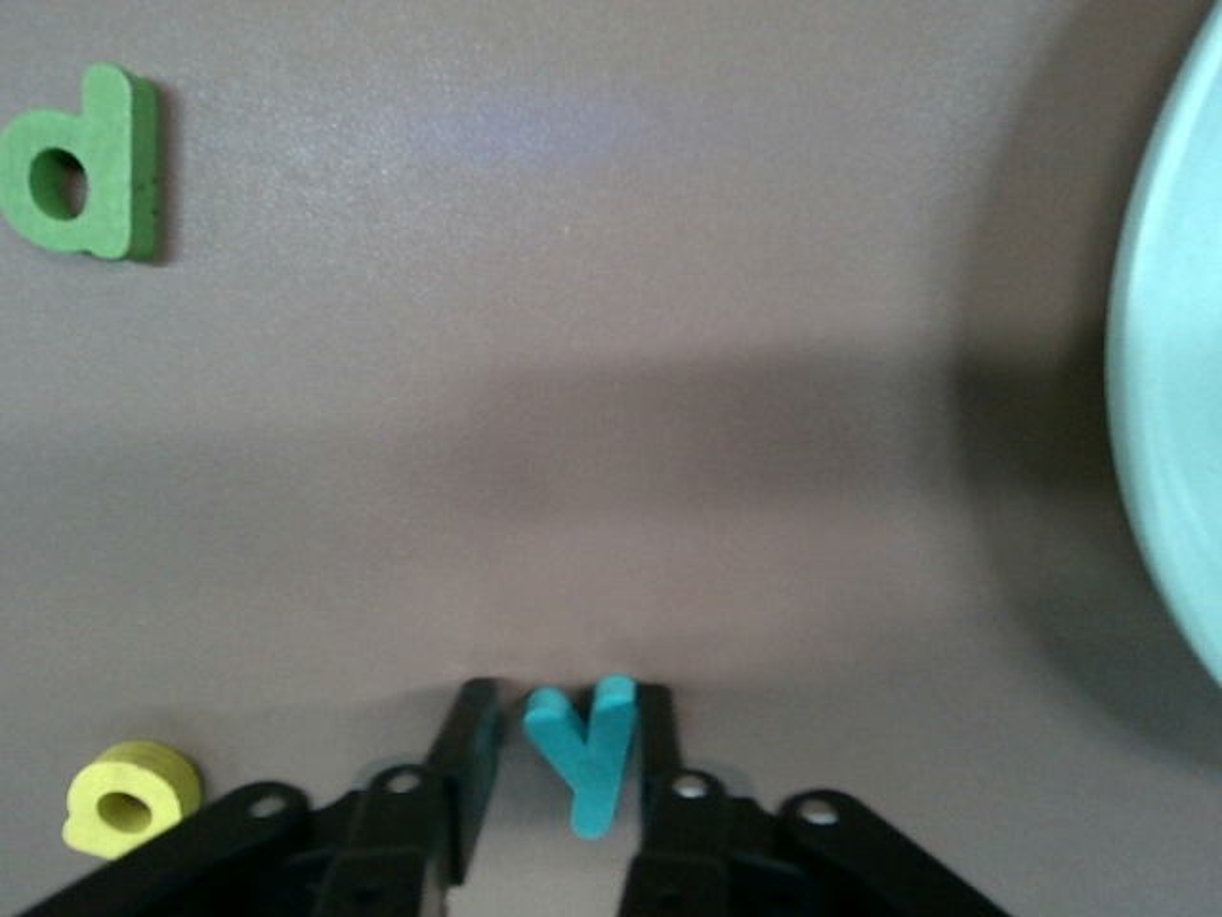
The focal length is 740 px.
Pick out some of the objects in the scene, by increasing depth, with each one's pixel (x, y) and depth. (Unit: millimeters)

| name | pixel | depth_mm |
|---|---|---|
| light blue plate | [1165, 318] | 121 |
| green letter d | [113, 138] | 126 |

